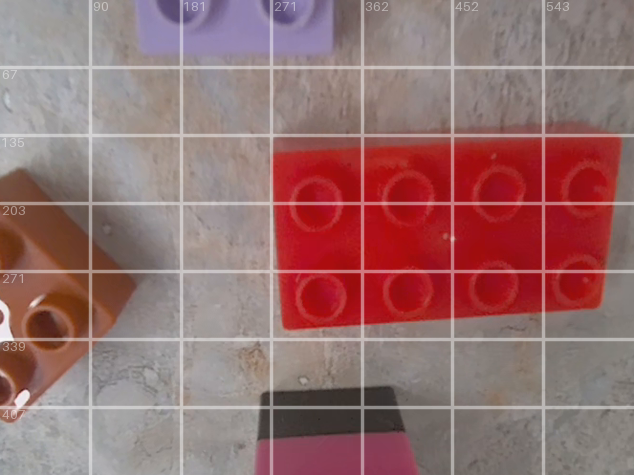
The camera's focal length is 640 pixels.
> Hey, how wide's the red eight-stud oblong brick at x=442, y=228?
2.9cm
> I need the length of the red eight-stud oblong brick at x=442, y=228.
5.6cm
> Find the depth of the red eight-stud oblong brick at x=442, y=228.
10.5cm
